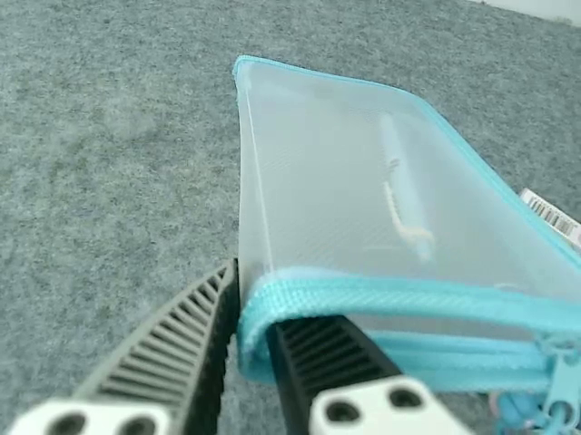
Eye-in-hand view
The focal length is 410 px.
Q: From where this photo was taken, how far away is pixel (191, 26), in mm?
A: 282 millimeters.
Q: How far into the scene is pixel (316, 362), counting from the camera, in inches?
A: 3 inches.
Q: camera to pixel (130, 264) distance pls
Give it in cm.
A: 20 centimeters.
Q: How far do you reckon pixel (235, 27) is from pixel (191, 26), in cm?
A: 3 centimeters.
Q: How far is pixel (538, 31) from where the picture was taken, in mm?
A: 321 millimeters.
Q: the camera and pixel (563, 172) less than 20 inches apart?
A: Yep.
